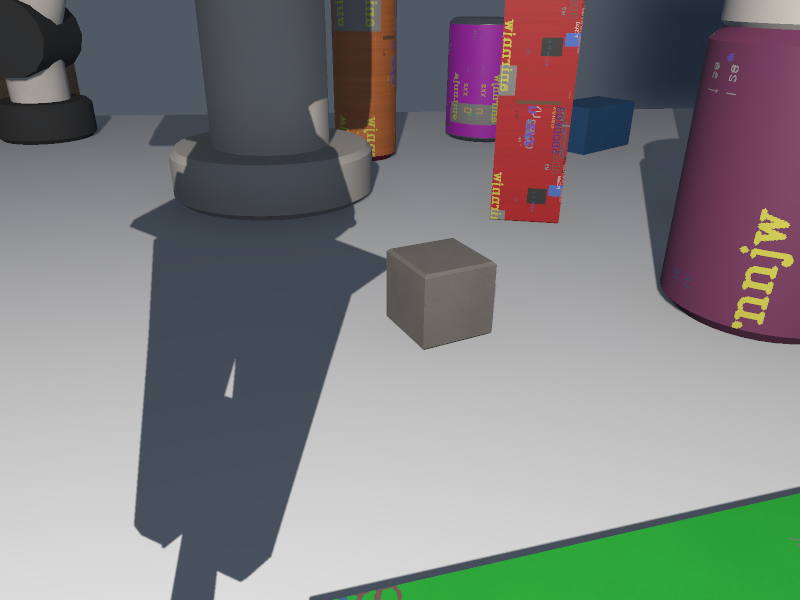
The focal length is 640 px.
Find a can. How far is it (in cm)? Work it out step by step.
Position in the image: (473, 77)
Edges: (471, 141), (476, 16)
Size in the image = √((476 − 471)² + (141 − 16)²) = 125 px
Physical size ≈ 11.1 cm
Distance = focal length × physical size / size in the image = 640 × 11.1 / 125 = 56.8 cm
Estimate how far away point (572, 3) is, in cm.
35.3
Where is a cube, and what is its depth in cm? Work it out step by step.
Position in the image: (440, 292)
Edges: (387, 294), (494, 294)
Size in the image = 494 − 387 = 107 px
Physical size ≈ 4.6 cm
Distance = focal length × physical size / size in the image = 640 × 4.6 / 107 = 27.5 cm
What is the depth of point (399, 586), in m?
0.146
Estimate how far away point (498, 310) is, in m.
0.295
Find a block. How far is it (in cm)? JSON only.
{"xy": [599, 124], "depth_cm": 58.1}
